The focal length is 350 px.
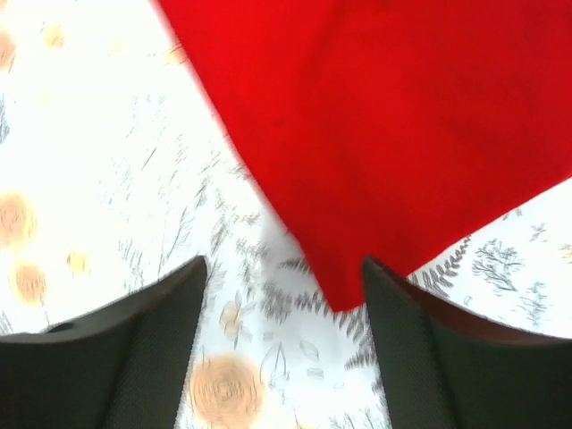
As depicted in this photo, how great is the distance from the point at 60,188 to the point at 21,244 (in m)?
0.046

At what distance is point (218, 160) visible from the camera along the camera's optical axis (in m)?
0.200

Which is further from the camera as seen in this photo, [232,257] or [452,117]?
[232,257]

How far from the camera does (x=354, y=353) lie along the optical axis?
192 millimetres

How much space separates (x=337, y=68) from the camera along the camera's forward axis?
0.602ft

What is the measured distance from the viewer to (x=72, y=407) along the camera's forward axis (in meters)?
0.060

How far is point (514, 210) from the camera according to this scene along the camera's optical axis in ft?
0.586

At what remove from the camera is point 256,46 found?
0.189 m

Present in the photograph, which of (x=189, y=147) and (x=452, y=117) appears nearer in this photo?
(x=452, y=117)

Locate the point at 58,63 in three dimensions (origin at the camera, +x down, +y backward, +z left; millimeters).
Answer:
(-95, -212, 139)

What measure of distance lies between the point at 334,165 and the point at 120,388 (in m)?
0.143

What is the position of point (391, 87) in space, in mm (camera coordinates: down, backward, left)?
(-68, -180, -54)

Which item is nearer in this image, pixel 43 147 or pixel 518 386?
pixel 518 386

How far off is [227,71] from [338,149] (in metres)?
0.075

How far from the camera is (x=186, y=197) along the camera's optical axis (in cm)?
20.3

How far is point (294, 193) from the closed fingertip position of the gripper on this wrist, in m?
0.052

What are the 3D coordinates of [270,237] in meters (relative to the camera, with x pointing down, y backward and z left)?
(0.011, -0.197, 0.009)

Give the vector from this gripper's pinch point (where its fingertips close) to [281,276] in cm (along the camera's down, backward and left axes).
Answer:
(1.3, -4.8, 0.1)

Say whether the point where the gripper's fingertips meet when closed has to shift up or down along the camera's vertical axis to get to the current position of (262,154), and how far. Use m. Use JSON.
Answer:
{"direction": "up", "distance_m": 0.054}

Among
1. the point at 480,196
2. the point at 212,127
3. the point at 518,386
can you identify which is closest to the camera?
the point at 518,386

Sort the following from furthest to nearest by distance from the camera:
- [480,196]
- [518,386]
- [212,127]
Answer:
[212,127], [480,196], [518,386]

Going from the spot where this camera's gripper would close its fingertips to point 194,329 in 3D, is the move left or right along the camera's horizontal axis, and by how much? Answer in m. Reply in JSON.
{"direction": "left", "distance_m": 0.031}

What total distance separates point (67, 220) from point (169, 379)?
0.527 ft

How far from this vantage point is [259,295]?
0.653 feet

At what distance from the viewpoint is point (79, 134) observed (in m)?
0.212

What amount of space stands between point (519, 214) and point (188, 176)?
17.9 cm

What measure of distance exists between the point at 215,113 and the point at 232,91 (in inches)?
0.61
